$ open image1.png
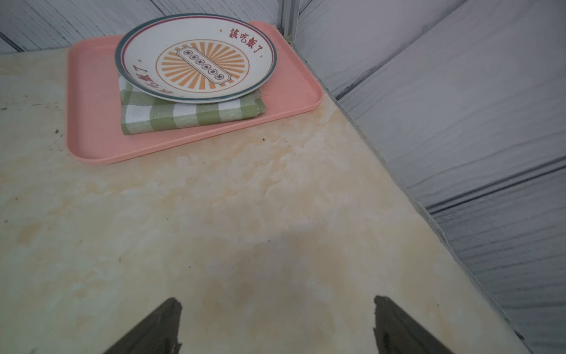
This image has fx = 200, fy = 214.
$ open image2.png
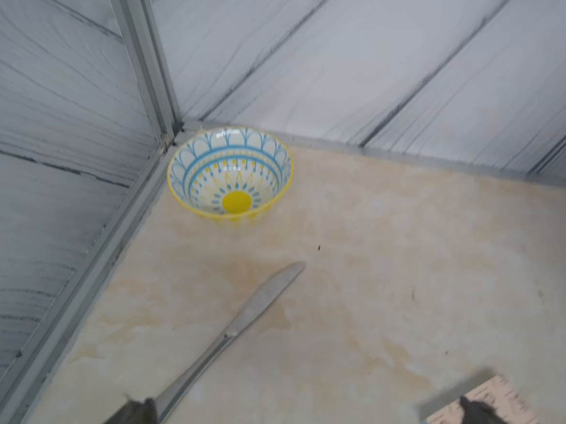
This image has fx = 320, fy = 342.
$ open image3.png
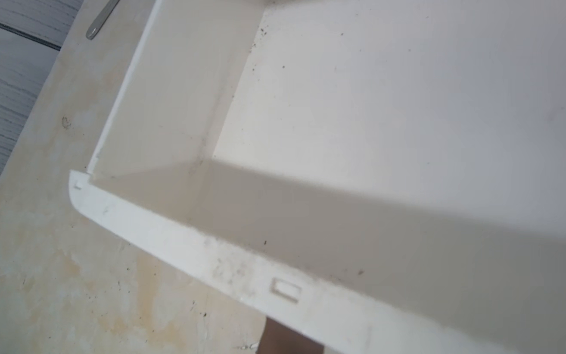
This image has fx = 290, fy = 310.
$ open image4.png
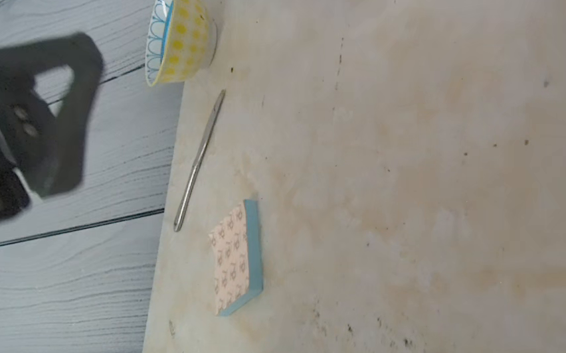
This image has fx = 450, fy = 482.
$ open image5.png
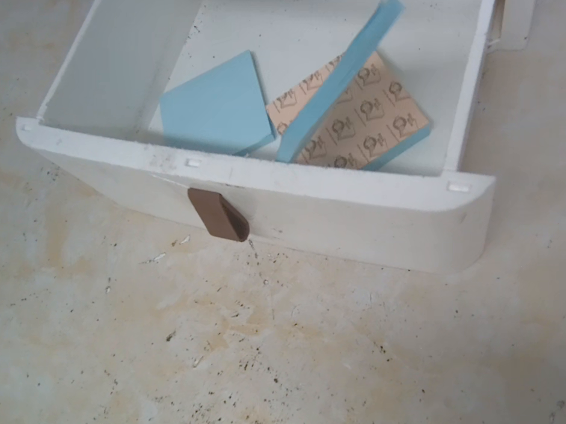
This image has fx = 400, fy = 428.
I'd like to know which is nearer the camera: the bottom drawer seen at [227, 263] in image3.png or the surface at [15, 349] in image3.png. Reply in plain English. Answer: That's the bottom drawer seen at [227, 263] in image3.png.
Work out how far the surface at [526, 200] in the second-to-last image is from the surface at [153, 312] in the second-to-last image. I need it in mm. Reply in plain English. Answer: Roughly 610 millimetres.
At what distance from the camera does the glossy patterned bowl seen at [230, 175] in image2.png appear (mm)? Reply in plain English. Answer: Somewhere near 373 millimetres.
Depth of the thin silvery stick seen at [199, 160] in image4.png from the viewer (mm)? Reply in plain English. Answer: About 586 millimetres from the camera.
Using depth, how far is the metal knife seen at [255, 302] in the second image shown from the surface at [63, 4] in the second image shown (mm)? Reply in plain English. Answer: About 314 millimetres, straight-line.
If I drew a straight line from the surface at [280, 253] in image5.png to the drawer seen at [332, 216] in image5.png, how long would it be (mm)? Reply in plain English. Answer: Roughly 77 millimetres in a straight line.
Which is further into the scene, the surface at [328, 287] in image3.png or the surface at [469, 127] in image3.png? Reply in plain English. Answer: I'd go with the surface at [469, 127] in image3.png.
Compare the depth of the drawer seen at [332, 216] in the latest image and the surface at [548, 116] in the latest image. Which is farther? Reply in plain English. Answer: Probably the surface at [548, 116] in the latest image.
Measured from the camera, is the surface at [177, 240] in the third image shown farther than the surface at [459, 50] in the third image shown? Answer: Nope
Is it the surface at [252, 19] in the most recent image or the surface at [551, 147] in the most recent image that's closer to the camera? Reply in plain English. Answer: The surface at [551, 147] in the most recent image is in front.
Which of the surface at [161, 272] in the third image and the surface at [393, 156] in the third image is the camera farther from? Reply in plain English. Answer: It's the surface at [161, 272] in the third image.
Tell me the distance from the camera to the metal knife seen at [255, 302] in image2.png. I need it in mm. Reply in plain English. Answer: About 286 millimetres from the camera.
